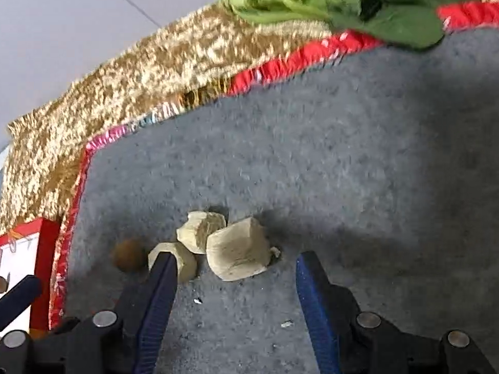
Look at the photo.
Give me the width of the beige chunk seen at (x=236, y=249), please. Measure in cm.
roughly 3 centimeters
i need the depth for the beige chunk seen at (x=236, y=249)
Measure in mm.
I'd estimate 141 millimeters.
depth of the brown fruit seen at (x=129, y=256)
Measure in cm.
Maybe 18 centimeters.
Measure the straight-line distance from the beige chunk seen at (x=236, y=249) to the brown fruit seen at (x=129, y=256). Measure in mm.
Somewhere around 81 millimeters.
